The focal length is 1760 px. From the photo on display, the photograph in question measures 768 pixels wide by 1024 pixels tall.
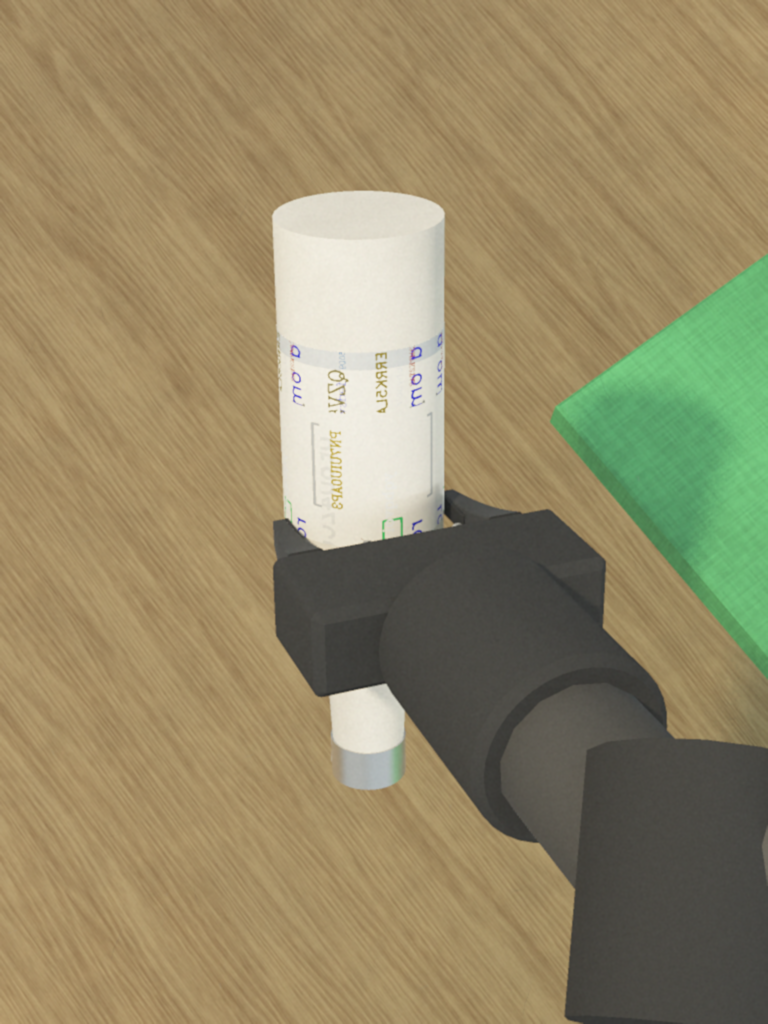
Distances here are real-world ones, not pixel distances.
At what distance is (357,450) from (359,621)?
0.079 meters

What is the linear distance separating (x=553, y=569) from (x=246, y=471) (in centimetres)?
142.9

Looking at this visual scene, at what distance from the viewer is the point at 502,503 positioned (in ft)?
6.564

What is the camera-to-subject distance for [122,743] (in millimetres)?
1893

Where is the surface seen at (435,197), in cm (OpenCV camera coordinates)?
(6.2, -38.0, 212.2)

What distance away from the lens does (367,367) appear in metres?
0.605

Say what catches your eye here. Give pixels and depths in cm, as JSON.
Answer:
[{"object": "bottle", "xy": [361, 405], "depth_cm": 61.1}]

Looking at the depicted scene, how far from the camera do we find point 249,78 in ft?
7.094

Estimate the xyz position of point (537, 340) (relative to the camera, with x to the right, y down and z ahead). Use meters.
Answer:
(0.181, -0.202, 2.068)

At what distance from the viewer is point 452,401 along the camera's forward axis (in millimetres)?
2038

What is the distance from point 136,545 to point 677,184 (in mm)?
792

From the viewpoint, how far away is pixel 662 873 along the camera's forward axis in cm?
42.9

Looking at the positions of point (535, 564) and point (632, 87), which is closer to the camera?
point (535, 564)

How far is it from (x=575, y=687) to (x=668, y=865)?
82 millimetres

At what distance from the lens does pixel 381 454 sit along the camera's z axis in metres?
0.620

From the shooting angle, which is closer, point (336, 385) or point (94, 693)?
point (336, 385)

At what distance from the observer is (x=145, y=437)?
2006 millimetres

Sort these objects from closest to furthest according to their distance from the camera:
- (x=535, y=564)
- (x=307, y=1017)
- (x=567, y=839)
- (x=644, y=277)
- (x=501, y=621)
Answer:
(x=567, y=839)
(x=501, y=621)
(x=535, y=564)
(x=307, y=1017)
(x=644, y=277)
